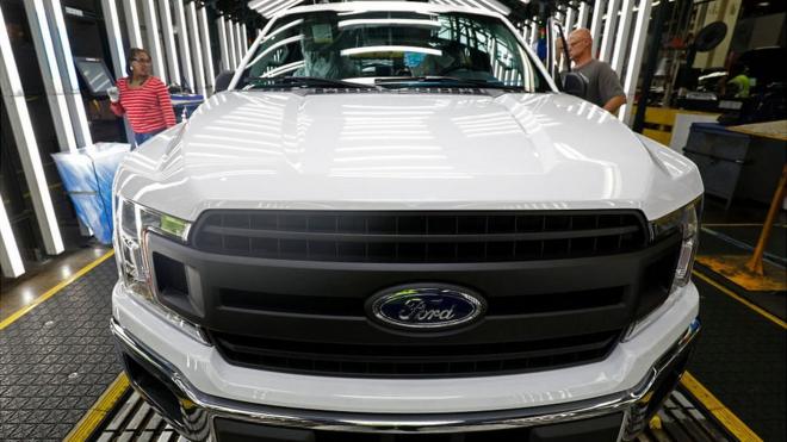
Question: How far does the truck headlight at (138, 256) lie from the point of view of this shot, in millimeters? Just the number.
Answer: 1598

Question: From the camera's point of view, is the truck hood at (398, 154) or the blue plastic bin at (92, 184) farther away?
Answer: blue plastic bin

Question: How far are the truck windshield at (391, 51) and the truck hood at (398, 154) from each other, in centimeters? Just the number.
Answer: 135.1

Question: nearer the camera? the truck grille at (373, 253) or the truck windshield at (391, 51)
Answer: truck grille

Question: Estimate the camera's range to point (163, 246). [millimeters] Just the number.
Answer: 1471

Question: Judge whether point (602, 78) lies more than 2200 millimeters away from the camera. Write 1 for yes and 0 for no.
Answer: 1

